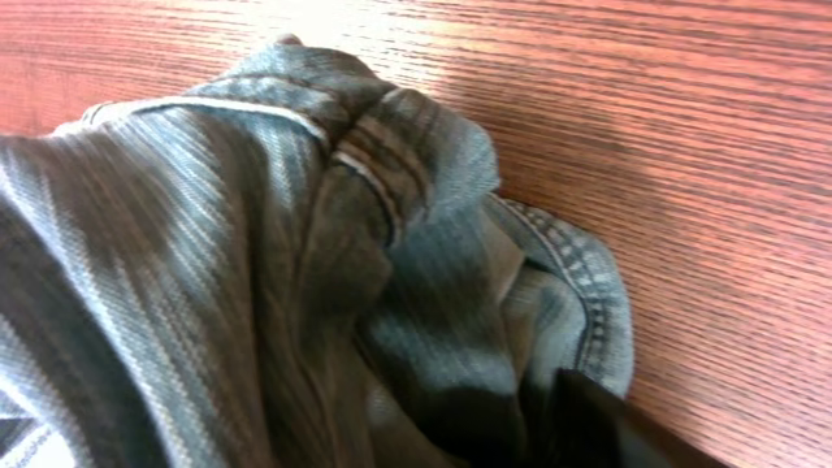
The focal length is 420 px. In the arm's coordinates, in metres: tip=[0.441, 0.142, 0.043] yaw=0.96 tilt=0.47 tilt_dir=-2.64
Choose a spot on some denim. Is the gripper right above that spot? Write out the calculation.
Denim: pixel (290, 303)
Spot straight below the gripper: (411, 387)
Gap right in the image ≈ -0.009 m
Gap up in the image ≈ 0.029 m
Image right, in the arm's axes = (cos(yaw), sin(yaw)) = (cos(0.96), sin(0.96)) = (0.574, 0.819)
Image up, in the arm's axes = (-sin(yaw), cos(yaw)) = (-0.819, 0.574)
Move = gap right · image right + gap up · image up = -0.009 · (0.574, 0.819) + 0.029 · (-0.819, 0.574) = (-0.029, 0.009) m
New position = tip + move = (0.441, 0.142) + (-0.029, 0.009) = (0.412, 0.151) m
Distance to move = √((-0.029)² + 0.009²) = 0.030 m
Lined up (within 0.02 m)? 0.030 ≥ 0.02, so no
